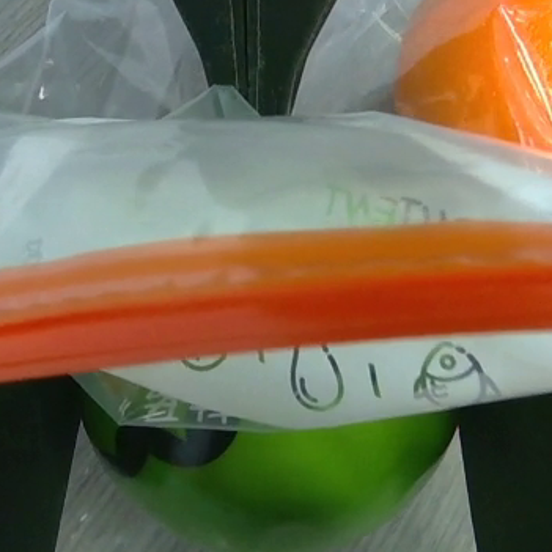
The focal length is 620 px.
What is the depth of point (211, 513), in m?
0.102
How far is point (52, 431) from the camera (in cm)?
11.7
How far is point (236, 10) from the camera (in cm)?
11.4
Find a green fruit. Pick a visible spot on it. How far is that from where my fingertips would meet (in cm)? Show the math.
Where the fingertips would meet: at (266, 294), depth ≈ 14.9 cm
Green fruit: at (241, 493), depth ≈ 9.9 cm
Ahead = object depth − fingertip depth = 9.9 − 14.9 = -5.0 cm
Right of the fingertips ≈ -0.3 cm
Down from the fingertips ≈ 2.6 cm
Total distance = √(ahead² + right² + down²) = √((-5.0)² + (-0.3)² + 2.6²) = 5.6 cm
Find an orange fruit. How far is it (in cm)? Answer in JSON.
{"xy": [549, 44], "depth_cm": 14.6}
